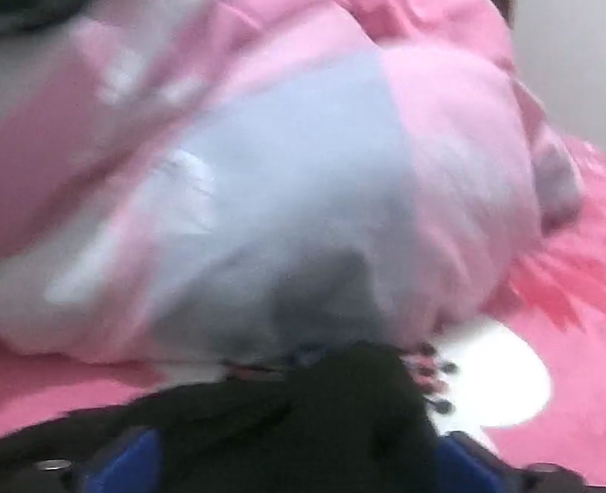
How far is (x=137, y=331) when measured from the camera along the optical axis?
260 mm

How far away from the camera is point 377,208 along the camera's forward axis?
0.878 ft

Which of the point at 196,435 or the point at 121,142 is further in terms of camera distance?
the point at 121,142

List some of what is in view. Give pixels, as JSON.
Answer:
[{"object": "black cloth", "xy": [296, 488]}]

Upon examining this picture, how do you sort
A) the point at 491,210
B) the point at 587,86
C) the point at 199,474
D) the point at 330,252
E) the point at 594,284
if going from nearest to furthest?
the point at 199,474
the point at 330,252
the point at 491,210
the point at 594,284
the point at 587,86

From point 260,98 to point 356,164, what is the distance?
7.9 centimetres

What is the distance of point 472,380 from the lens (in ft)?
0.976

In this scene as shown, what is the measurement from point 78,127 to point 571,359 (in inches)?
12.30

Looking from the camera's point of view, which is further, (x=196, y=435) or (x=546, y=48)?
(x=546, y=48)

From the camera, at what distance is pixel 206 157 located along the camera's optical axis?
0.908 feet

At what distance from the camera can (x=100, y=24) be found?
10.12 inches

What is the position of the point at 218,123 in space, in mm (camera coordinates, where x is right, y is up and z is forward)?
(-46, 67, 297)

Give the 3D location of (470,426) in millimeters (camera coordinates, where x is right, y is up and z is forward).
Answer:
(86, -90, 265)

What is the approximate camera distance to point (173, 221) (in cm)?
26.0

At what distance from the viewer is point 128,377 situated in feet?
0.932

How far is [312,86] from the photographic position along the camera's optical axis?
30.8cm

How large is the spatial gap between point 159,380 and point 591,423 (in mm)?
237

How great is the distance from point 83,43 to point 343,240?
0.532 feet
